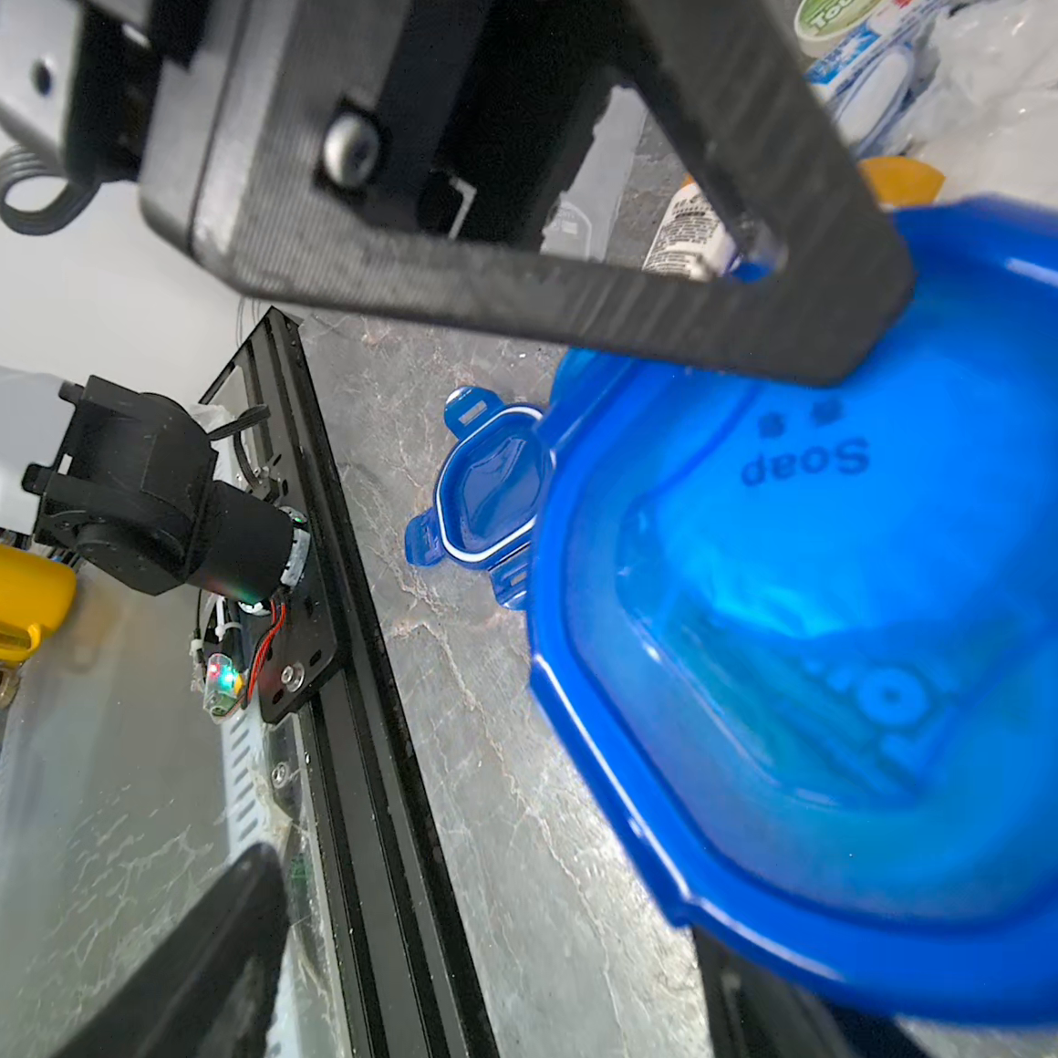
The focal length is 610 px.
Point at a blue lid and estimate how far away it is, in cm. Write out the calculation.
Position in the image: (491, 482)
Edge pixels: (465, 565), (515, 404)
Size in the image = √((515 - 465)² + (565 - 404)²) = 169 px
Physical size ≈ 8.5 cm
Distance = focal length · physical size / size in the image = 610 · 8.5 / 169 = 30.7 cm
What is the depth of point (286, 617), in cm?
37.7
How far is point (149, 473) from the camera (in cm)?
32.0
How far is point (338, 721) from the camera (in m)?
0.329
